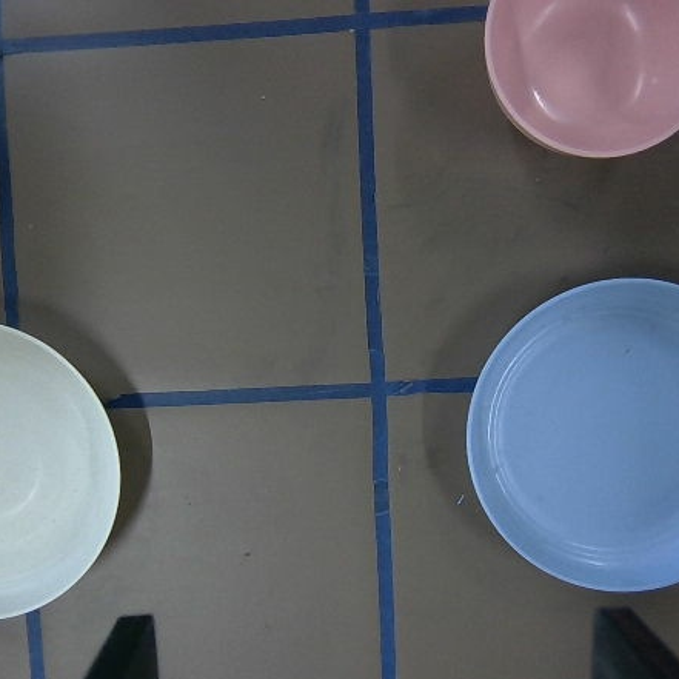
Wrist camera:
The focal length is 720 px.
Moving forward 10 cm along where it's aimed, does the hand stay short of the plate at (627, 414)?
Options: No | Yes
Yes
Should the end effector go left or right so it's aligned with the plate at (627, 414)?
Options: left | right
right
